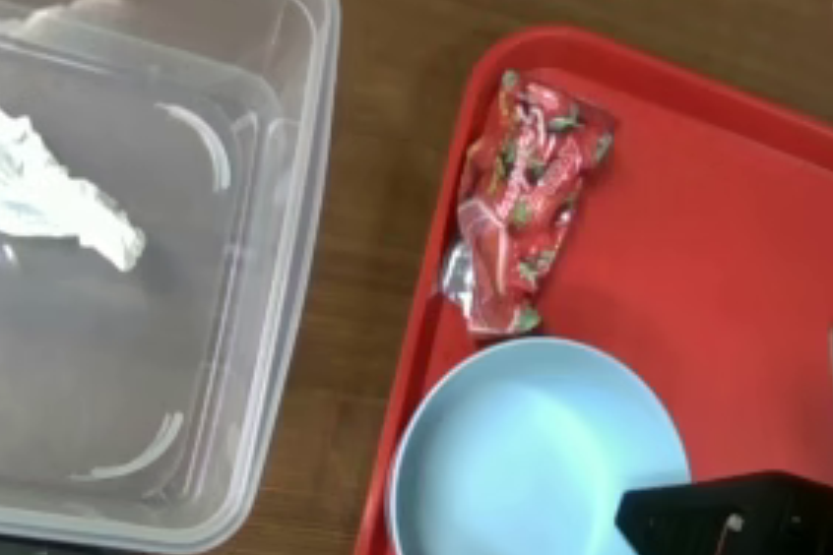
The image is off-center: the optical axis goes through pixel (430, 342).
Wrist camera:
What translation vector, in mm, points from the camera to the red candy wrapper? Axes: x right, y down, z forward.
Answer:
(48, -81, 406)
